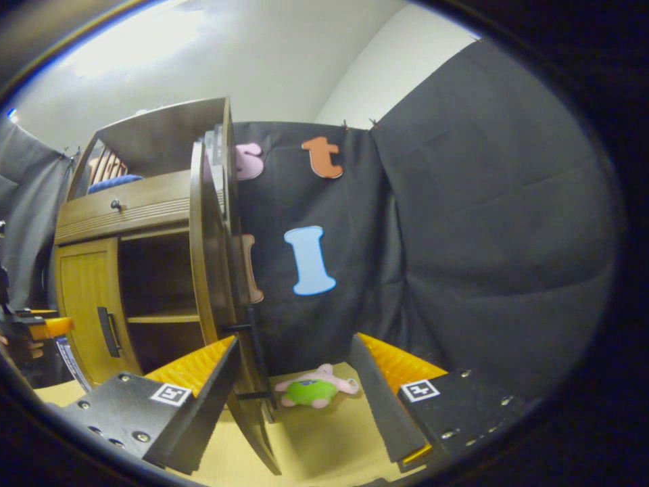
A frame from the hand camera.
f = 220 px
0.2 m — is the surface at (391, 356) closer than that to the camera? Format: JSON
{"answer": true}
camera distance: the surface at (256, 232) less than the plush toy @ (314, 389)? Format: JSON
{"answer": false}
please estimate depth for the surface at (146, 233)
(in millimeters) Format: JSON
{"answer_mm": 338}
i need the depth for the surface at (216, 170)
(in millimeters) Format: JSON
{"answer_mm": 424}
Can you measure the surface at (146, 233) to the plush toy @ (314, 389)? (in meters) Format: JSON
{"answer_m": 0.56}
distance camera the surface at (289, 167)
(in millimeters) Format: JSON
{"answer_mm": 930}
